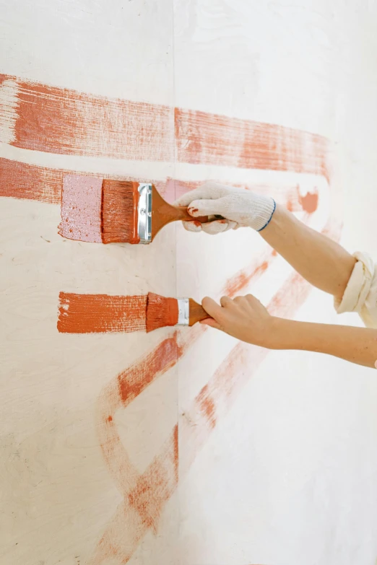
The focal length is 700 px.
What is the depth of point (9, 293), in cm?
95.3
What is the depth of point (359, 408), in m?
1.304
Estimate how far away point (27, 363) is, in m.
0.963
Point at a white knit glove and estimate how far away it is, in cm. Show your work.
Position in the image: (227, 208)
Opposite edges: (175, 203), (274, 211)
Span in the image = √((274 − 175)² + (211 − 203)²) = 99 px
True span ≈ 14.5 cm
Depth = focal length × true span / span in the image = 700 × 14.5 / 99 = 102.5 cm
